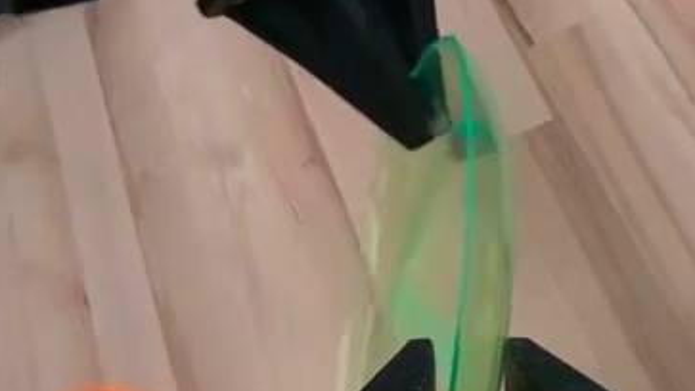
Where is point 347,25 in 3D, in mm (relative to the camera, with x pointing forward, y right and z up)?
(184, 1, 48)

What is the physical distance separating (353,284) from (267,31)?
19.2cm

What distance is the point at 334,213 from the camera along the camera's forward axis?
0.386m

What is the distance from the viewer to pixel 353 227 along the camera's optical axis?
0.378 m

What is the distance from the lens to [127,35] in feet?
1.638

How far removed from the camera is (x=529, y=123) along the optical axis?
36.3cm

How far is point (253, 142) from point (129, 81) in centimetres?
12.2

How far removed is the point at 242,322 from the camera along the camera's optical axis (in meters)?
0.381

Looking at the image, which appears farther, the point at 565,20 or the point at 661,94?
the point at 565,20

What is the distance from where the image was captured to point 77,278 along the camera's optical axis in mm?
435

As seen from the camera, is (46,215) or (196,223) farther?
(46,215)

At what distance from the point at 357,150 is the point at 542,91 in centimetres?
11.9

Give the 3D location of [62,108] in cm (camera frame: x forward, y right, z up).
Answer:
(49.5, -21.0, 6.3)

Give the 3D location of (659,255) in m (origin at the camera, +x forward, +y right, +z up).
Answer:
(0.311, 0.165, -0.031)

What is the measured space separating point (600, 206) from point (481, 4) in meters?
0.155

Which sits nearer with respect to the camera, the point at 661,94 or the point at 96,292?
the point at 661,94

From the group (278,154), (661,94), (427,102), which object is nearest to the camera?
(427,102)

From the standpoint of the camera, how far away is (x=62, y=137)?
0.485 meters

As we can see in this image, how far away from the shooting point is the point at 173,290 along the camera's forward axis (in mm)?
406

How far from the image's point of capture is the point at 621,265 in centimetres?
31.6

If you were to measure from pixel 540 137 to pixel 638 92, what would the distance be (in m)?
0.060

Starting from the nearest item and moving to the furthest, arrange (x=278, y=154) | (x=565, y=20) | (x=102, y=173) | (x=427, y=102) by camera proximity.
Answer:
(x=427, y=102), (x=565, y=20), (x=278, y=154), (x=102, y=173)

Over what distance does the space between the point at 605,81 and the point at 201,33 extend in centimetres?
28.5
